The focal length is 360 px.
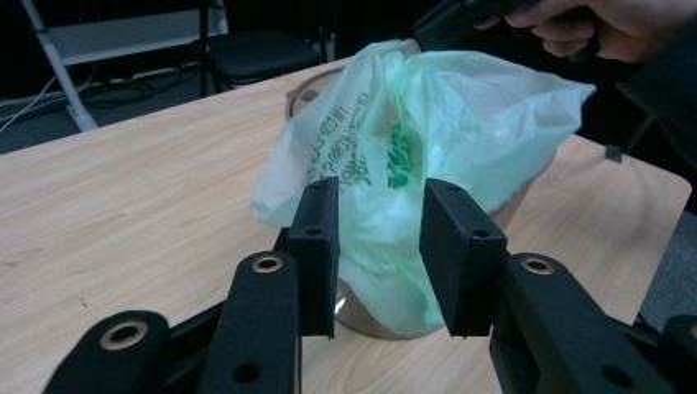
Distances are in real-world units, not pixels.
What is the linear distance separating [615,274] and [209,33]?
2.063m

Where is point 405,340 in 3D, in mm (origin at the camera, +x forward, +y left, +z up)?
(276, -44, -111)

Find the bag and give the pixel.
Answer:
(459, 123)

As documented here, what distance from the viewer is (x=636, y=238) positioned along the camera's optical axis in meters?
0.377

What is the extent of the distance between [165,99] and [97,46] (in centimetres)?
35.6

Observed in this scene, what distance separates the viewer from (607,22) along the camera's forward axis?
260mm

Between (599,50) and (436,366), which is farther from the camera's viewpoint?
(599,50)

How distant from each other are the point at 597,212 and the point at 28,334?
54.7 centimetres

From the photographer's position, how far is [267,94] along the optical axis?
59.0 centimetres

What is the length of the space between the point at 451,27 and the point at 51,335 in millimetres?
386

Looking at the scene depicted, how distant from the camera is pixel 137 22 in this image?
163.0cm

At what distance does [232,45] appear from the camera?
1255 mm

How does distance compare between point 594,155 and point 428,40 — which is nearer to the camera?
point 428,40

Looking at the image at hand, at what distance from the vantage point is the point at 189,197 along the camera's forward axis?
386 mm

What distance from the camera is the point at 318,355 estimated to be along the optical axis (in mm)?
264

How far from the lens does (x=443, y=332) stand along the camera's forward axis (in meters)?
0.283

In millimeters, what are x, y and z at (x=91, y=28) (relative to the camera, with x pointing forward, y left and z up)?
(1521, 1106, 727)

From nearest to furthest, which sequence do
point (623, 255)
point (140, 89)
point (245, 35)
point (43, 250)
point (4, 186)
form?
point (43, 250)
point (623, 255)
point (4, 186)
point (245, 35)
point (140, 89)
